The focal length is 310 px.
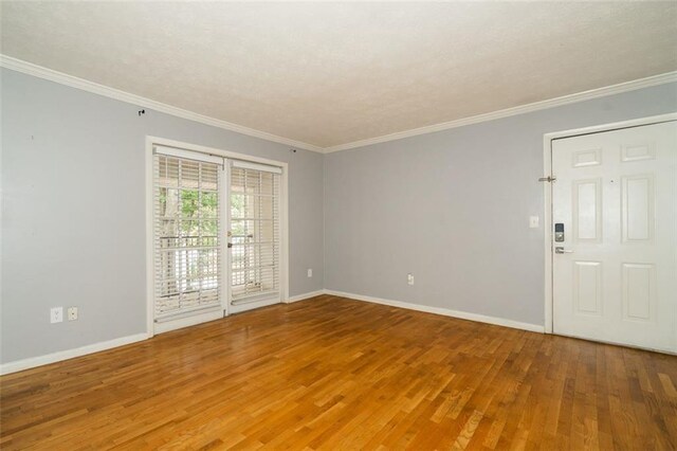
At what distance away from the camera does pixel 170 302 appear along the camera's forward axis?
3.71 metres

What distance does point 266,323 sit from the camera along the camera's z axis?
4.02 meters

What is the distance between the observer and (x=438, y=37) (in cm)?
231

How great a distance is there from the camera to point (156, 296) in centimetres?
358

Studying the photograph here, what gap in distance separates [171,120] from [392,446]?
156 inches

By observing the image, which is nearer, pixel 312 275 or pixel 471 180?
pixel 471 180

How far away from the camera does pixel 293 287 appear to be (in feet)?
17.0

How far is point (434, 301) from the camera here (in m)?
4.44

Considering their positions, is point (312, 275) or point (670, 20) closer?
point (670, 20)

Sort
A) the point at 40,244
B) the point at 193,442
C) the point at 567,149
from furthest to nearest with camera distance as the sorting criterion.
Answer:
the point at 567,149 > the point at 40,244 > the point at 193,442

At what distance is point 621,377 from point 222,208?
458 cm

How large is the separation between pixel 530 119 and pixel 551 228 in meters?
1.33

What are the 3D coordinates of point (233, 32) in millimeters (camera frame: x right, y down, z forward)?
(-770, -1412, 2236)

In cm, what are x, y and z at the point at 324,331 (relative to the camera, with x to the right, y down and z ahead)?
(-17, 128, 368)

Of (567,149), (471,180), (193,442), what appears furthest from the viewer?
(471,180)

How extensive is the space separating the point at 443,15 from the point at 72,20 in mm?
2558

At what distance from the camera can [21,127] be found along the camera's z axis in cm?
272

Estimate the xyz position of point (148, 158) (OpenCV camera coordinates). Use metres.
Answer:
(-2.18, -0.77, 3.51)

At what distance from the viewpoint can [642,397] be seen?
225 centimetres

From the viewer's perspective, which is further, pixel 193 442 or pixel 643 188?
pixel 643 188

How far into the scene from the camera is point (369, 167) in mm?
5164

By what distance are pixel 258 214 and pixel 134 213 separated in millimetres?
1678

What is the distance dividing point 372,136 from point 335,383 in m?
3.70
